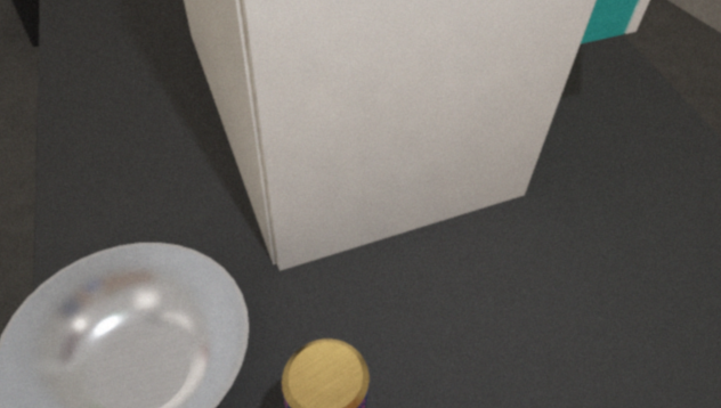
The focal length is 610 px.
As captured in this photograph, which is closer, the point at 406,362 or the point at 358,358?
the point at 358,358

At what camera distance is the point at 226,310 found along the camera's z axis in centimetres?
51.7

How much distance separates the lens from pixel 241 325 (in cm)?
49.3

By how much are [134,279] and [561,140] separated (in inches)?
18.98

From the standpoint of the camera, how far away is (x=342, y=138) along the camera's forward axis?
47.4 centimetres

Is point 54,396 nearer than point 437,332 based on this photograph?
Yes

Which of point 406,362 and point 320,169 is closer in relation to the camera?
point 320,169

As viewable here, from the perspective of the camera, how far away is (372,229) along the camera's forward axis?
1.926 feet

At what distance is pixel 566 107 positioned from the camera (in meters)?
0.74

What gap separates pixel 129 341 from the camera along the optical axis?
52.9cm

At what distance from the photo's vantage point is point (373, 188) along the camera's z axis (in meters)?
0.54

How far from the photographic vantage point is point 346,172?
0.51 m

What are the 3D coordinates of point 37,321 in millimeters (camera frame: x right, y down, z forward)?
(-251, 92, 498)

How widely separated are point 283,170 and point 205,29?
7.87 inches

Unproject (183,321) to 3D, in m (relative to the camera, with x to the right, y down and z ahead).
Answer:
(-0.151, 0.101, 0.539)

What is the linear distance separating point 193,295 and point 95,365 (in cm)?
9.1

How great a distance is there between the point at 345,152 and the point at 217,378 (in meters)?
0.20
